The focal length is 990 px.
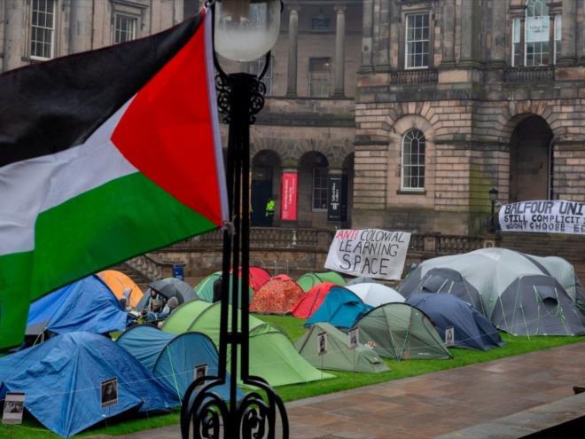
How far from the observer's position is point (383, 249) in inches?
1225

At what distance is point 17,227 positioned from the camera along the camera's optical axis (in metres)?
5.67

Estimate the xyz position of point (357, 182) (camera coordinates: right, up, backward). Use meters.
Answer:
(3.08, 1.76, -46.54)

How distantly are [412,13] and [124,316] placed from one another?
27601 mm

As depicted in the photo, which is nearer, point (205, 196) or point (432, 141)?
point (205, 196)

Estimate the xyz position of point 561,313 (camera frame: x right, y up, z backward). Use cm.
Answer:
(702, -245, -2575)

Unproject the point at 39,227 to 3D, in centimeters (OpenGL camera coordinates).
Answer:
(-147, -5, -574)

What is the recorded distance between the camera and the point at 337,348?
19.8 m

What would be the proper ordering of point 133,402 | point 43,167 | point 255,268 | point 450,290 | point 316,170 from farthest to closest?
point 316,170, point 255,268, point 450,290, point 133,402, point 43,167

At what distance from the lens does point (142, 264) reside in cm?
3580

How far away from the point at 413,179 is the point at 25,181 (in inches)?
1597

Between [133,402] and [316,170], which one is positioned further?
[316,170]

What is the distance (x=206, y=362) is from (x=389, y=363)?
5.41 m

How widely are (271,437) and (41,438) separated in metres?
8.13

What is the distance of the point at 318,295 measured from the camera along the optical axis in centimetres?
2756

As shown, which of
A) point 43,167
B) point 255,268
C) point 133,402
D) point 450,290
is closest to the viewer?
point 43,167

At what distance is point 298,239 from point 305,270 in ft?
5.54

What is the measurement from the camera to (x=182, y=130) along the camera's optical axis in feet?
20.0

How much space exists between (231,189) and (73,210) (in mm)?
1355

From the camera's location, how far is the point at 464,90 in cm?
4370

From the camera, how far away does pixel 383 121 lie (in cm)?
4598

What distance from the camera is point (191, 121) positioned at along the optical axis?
612cm

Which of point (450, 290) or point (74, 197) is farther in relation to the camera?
point (450, 290)
